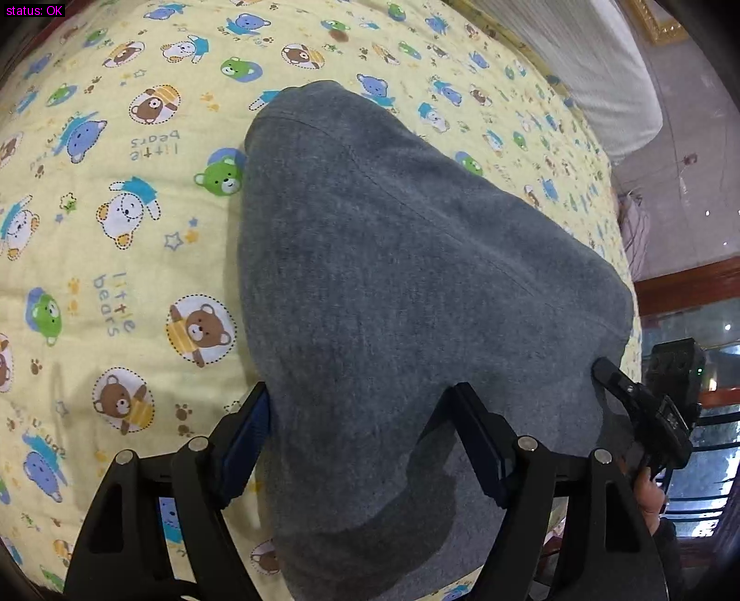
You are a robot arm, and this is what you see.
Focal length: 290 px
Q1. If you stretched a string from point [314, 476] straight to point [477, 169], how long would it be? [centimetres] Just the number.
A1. 22.8

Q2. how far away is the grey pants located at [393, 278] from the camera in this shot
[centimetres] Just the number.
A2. 11.1

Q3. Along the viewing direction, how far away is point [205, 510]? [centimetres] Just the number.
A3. 4.6

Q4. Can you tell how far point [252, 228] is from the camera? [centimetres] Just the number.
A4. 10.4

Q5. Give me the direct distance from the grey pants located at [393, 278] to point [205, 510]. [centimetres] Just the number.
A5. 9.9

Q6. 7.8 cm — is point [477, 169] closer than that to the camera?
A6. no

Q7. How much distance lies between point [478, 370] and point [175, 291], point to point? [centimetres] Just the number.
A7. 14.0

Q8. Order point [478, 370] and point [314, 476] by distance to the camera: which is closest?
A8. point [314, 476]

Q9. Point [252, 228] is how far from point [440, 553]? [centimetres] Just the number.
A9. 17.4

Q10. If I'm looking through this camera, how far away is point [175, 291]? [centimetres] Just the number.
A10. 10.6

